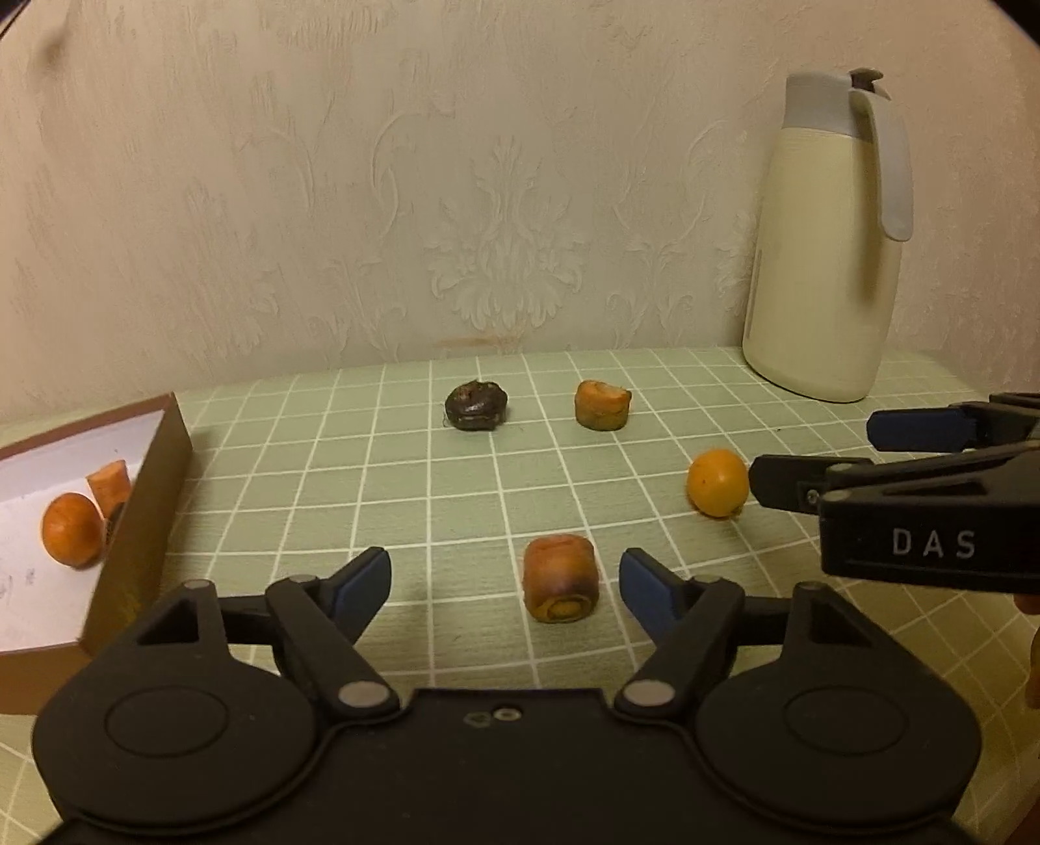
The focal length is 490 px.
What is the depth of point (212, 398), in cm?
35.4
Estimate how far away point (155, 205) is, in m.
0.304
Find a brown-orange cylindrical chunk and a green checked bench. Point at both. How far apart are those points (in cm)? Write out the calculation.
Brown-orange cylindrical chunk: pixel (559, 577), depth ≈ 17.1 cm
Green checked bench: pixel (403, 494), depth ≈ 25.5 cm
Offset in the image plane ≈ 7.8 cm
Depth offset = 25.5 − 17.1 = 8.4 cm
Straight-line distance = √(offset in the image plane² + depth offset²) = √(7.8² + 8.4²) = 11.5 cm
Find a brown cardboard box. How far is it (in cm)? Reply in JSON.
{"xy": [140, 514], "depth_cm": 18.5}
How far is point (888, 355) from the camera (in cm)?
44.1
